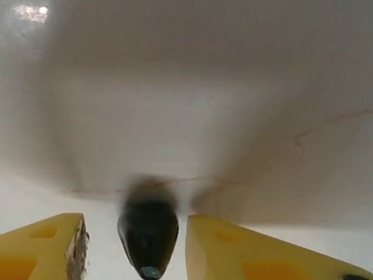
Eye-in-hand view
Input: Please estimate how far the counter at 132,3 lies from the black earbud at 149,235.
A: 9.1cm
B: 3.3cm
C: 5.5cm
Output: C: 5.5cm
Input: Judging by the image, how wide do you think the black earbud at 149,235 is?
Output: 1.5cm
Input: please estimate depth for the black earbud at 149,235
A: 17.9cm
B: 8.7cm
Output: B: 8.7cm
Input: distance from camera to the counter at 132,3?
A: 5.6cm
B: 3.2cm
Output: A: 5.6cm
